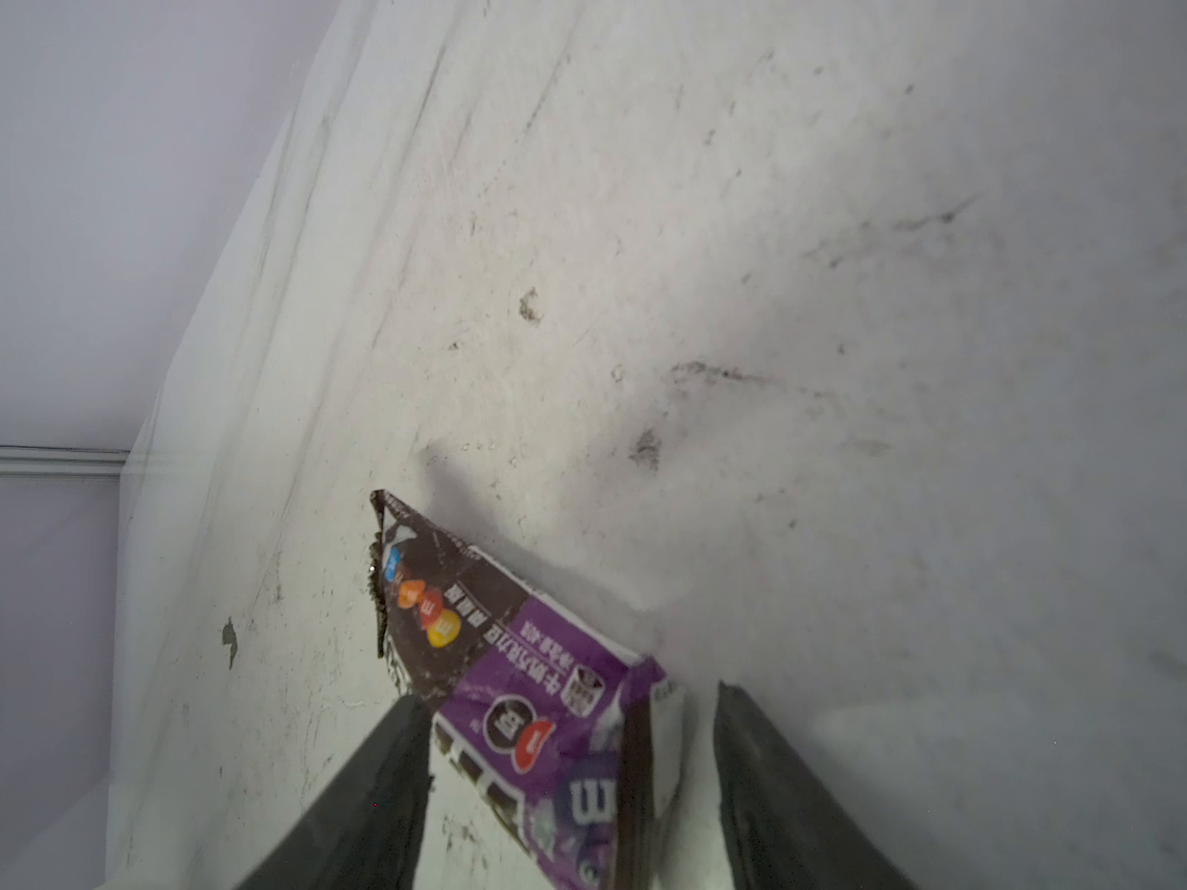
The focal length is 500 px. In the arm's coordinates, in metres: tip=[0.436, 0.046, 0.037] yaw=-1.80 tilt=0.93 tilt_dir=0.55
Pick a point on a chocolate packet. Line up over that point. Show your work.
Chocolate packet: at (558, 715)
Where the gripper would land: (590, 701)
Gap right in the picture ~ -0.009 m
Gap up in the picture ~ -0.004 m
Picture right, in the arm's axes = (cos(yaw), sin(yaw)) = (cos(-1.80), sin(-1.80)) = (-0.227, -0.974)
Picture up, in the arm's axes = (-sin(yaw), cos(yaw)) = (0.974, -0.227)
Move = gap right * picture right + gap up * picture up = -0.009 * (-0.227, -0.974) + (-0.004) * (0.974, -0.227) = (-0.002, 0.010) m
Target = tip + move = (0.436, 0.046) + (-0.002, 0.010) = (0.434, 0.056) m
Distance to move = sqrt((-0.002)**2 + 0.010**2) = 0.010 m
Already lined up (within 0.02 m)? 0.010 < 0.02, so yes
